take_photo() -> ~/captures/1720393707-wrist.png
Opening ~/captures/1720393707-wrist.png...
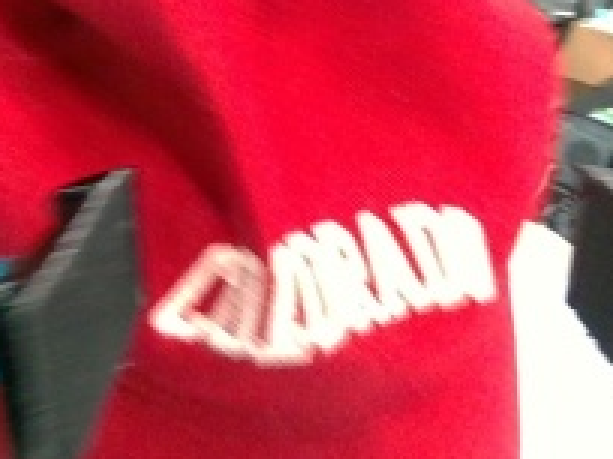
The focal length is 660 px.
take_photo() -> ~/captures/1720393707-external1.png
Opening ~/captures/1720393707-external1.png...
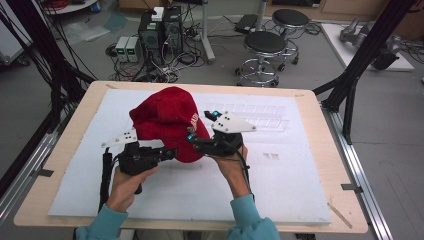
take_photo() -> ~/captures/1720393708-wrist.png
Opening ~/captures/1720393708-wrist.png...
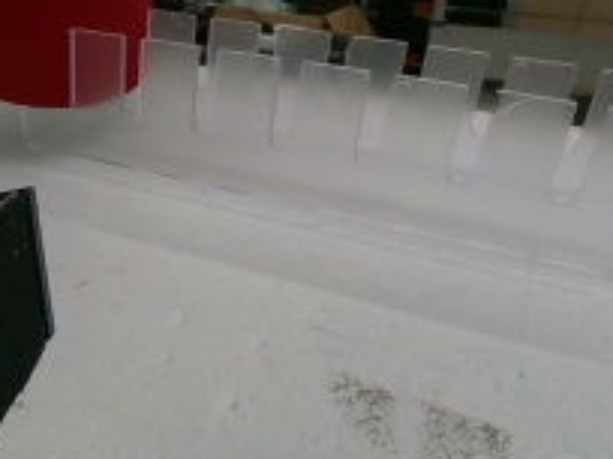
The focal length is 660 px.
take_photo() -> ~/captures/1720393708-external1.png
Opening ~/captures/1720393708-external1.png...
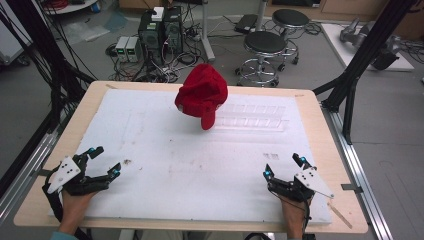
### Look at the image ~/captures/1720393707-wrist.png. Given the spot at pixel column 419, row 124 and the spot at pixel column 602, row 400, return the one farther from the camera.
The spot at pixel column 602, row 400

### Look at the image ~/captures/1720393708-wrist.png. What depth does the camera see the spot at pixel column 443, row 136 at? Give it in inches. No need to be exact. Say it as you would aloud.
Ten inches

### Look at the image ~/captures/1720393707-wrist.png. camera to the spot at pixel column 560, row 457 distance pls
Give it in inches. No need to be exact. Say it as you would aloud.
Thirteen inches

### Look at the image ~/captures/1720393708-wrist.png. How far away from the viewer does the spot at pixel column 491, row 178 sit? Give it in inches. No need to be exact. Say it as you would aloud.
Ten inches

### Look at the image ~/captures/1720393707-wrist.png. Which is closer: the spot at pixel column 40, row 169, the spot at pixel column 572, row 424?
The spot at pixel column 40, row 169

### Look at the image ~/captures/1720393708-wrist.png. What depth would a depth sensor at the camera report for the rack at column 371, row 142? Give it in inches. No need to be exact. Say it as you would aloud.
Ten inches

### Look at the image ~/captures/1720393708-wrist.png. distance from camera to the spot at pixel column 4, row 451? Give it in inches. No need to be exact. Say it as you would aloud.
Seven inches

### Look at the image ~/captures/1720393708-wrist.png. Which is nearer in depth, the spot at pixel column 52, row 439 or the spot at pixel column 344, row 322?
The spot at pixel column 52, row 439

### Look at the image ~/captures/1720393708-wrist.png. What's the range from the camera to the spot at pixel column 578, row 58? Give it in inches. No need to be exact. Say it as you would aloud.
Seventy-two inches

